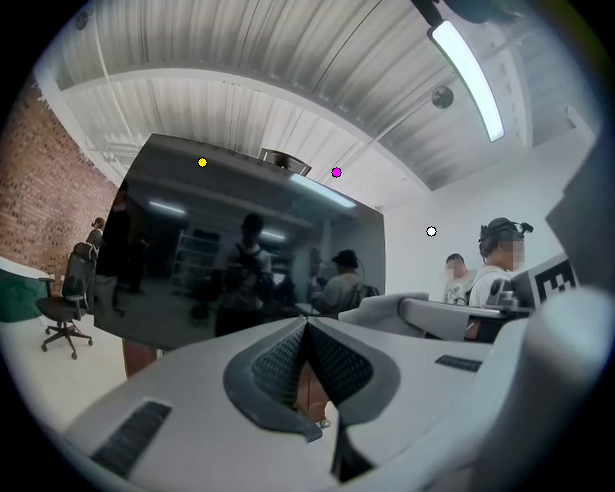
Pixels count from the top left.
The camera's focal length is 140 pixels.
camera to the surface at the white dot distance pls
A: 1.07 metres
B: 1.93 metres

B: 1.93 metres

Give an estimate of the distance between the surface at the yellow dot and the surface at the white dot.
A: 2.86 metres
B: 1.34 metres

A: 2.86 metres

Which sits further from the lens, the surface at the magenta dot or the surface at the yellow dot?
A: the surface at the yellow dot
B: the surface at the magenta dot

B: the surface at the magenta dot

